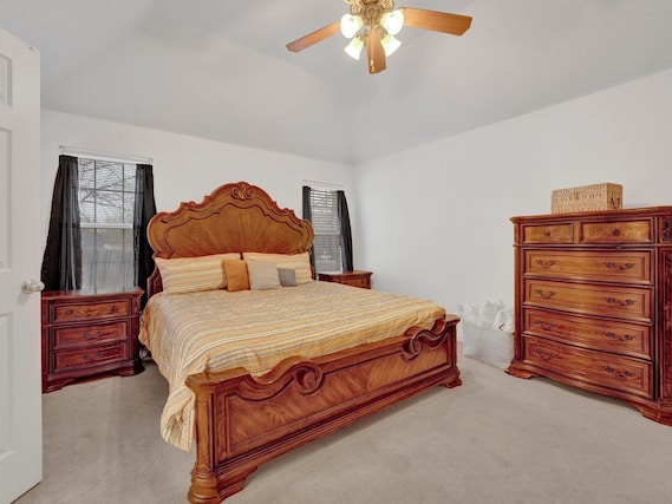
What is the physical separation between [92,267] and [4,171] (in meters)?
2.14

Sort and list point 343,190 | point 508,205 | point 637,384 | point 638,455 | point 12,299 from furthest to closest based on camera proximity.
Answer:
point 343,190 → point 508,205 → point 637,384 → point 638,455 → point 12,299

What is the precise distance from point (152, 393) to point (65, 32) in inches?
105

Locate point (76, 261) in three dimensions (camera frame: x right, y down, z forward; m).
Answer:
(-2.55, 0.09, 3.05)

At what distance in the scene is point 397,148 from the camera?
4482 mm

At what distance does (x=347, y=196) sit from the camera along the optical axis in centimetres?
522

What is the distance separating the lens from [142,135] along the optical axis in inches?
134

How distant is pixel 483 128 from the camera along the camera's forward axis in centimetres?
366

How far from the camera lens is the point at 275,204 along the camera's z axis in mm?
4217

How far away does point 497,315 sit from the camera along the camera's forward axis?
322 cm

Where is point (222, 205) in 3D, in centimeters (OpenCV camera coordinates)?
(-136, -55, 379)

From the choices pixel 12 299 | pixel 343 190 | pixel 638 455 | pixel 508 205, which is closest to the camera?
pixel 12 299

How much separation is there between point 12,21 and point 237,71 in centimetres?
167

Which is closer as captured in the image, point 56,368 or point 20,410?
point 20,410

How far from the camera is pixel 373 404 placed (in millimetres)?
2110

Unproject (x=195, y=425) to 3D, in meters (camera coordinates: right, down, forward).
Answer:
(-0.65, 0.80, 1.46)

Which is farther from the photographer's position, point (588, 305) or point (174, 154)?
point (174, 154)

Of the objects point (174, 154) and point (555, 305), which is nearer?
point (555, 305)

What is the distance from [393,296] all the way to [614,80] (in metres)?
2.54

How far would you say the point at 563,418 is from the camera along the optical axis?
219cm

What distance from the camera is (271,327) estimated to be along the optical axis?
1842 mm

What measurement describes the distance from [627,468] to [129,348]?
359 cm

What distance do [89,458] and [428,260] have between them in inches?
147
